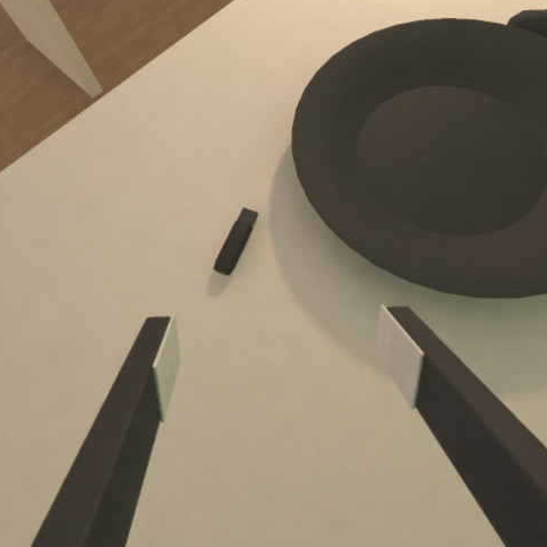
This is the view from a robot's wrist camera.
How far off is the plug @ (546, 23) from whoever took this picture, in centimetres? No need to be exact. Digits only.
28
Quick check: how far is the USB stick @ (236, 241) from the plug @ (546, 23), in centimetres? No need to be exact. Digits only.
30
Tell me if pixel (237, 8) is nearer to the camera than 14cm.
No.
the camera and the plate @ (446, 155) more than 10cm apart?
Yes.
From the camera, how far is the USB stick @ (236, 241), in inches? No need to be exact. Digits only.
9
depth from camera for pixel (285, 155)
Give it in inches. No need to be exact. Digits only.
11
